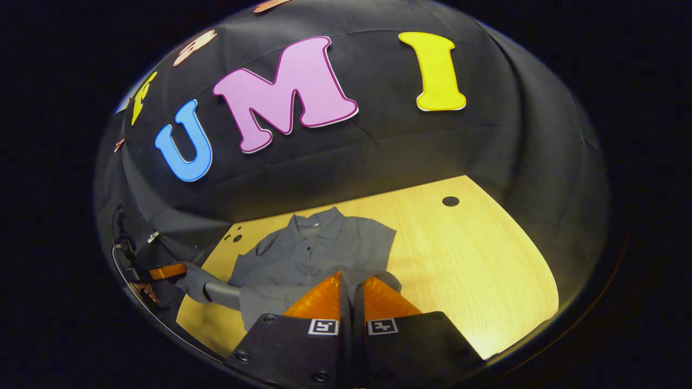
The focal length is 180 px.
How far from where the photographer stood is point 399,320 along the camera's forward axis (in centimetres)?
6.3

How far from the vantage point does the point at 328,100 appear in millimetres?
358

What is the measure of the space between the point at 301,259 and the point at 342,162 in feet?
1.098

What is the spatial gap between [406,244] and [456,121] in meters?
0.423

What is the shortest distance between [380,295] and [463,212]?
0.425 m

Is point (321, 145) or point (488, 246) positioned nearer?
point (488, 246)

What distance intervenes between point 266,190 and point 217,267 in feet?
1.335

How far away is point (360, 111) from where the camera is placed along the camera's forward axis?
1.262 feet

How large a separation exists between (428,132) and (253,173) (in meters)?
0.562

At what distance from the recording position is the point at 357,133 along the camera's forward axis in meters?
0.431

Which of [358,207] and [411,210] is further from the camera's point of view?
[358,207]

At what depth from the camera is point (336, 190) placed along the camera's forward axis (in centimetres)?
58.6

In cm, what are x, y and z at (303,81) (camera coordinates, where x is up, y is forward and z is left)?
(32.2, 31.6, 10.5)

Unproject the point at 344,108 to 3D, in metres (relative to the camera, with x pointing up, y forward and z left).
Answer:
(0.255, 0.375, 0.006)

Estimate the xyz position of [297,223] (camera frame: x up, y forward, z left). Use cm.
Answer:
(-9.8, 58.3, 17.5)

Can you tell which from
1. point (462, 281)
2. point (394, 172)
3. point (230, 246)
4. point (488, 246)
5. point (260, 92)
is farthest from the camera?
point (230, 246)

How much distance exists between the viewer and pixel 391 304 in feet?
0.283

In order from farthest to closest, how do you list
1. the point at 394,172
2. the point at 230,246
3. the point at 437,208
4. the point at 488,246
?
the point at 230,246 > the point at 394,172 > the point at 437,208 > the point at 488,246

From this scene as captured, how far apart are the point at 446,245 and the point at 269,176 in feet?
1.816

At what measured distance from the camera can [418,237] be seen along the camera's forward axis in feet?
1.279

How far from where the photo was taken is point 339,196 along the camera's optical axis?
0.604 meters

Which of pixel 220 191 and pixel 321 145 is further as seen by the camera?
pixel 220 191

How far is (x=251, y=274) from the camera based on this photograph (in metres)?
0.388
